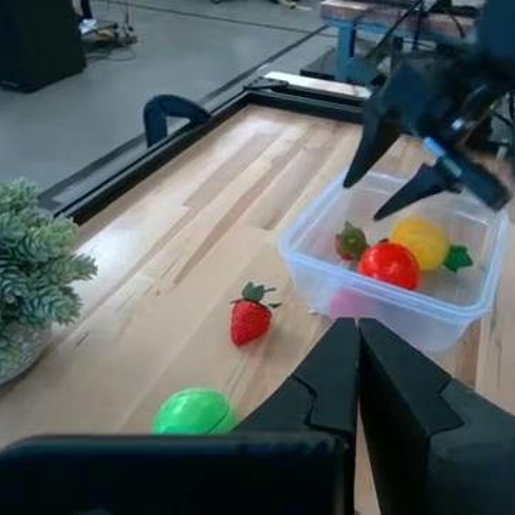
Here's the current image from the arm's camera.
Which way, left or right in the camera view, would the red tomato seen at (x=386, y=265) need to slide to close the horizontal gap with the strawberry seen at (x=251, y=316)? Left
From the camera's viewpoint, on which side of the red tomato seen at (x=386, y=265) is the strawberry seen at (x=251, y=316) located: right or left? Left
Would a gripper nudging the yellow fruit seen at (x=415, y=235) straight to the image's closest side edge push it left or right? Right
If the yellow fruit seen at (x=415, y=235) gets towed away from the middle of the image, which side goes first, left or right? Right
If this photo were flipped upside down, would the strawberry seen at (x=251, y=316) appear below the yellow fruit seen at (x=415, y=235)? No
